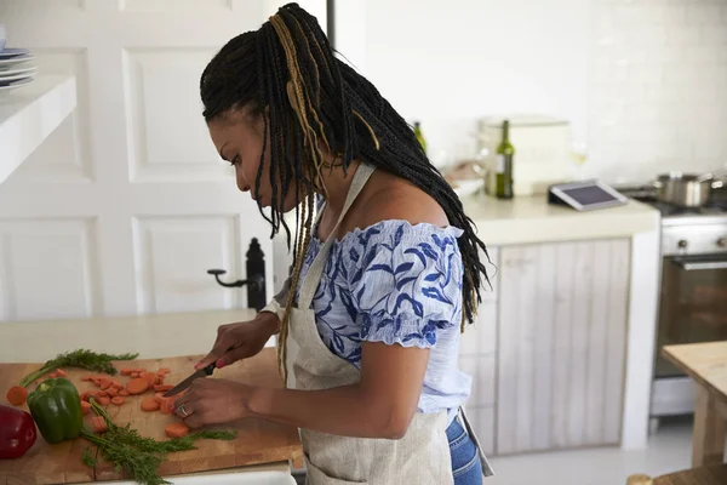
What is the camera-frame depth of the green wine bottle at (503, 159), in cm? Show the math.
Edges: (506, 119), (503, 199)
True size parallel to the image plane: about 34.2 cm
Size in pixels = sqrt((506 - 503)^2 + (199 - 119)^2) = 80 px
Focal length: about 920 px
Depth = focal length * true size / size in pixels = 920 * 34.2 / 80 = 393.3 cm
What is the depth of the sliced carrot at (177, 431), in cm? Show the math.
Edges: (164, 431), (189, 428)
True size parallel to the image plane: about 4.4 cm
Size in pixels = sqrt((189 - 164)^2 + (431 - 428)^2) = 25 px
Depth = focal length * true size / size in pixels = 920 * 4.4 / 25 = 161.9 cm
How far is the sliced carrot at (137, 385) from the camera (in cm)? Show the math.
Edges: (125, 388), (149, 383)
True size parallel to the image plane: about 4.9 cm
Size in pixels = sqrt((149 - 125)^2 + (388 - 383)^2) = 25 px
Depth = focal length * true size / size in pixels = 920 * 4.9 / 25 = 180.3 cm
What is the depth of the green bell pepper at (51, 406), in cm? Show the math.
Edges: (55, 377), (55, 443)
True size parallel to the image plane: about 11.5 cm
Size in pixels = 443 - 377 = 66 px
Depth = focal length * true size / size in pixels = 920 * 11.5 / 66 = 160.3 cm
